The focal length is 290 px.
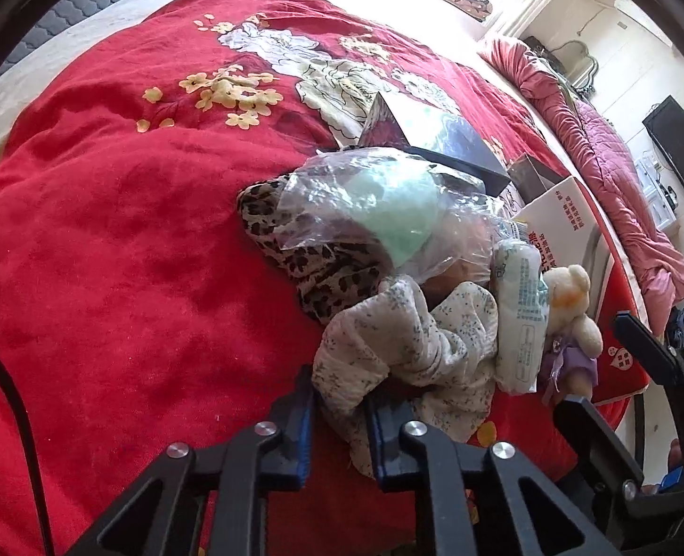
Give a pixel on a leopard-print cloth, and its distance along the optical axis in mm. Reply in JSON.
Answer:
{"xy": [317, 261], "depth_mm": 131}

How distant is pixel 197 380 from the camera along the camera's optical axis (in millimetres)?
106

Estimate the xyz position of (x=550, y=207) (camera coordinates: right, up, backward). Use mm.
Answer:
(172, 62, -189)

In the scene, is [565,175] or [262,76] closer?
[262,76]

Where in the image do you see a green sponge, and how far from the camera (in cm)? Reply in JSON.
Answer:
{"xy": [392, 209], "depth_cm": 10.1}

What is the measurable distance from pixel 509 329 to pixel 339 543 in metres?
0.132

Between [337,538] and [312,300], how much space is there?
118mm

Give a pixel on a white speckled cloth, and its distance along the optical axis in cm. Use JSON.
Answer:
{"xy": [406, 341], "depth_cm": 8.9}

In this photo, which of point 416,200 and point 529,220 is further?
point 529,220

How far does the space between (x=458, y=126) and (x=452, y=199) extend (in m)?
0.082

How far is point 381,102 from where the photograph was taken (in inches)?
6.15

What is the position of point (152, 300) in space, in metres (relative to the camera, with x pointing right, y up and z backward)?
(-0.087, -0.009, -0.113)

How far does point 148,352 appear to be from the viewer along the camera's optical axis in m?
0.102

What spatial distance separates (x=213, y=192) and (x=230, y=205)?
0.041 ft

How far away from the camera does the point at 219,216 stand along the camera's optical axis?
0.139 metres

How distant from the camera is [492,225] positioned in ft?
0.420

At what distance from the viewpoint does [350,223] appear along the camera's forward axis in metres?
0.099

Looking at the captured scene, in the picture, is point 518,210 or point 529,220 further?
point 518,210

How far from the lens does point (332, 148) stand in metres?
0.207

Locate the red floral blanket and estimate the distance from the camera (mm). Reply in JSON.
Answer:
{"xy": [109, 261], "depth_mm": 107}

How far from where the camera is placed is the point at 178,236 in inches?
5.04

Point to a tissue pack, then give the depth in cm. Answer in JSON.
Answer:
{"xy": [519, 318], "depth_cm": 11.7}

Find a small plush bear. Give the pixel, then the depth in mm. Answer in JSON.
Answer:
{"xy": [571, 308], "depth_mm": 144}
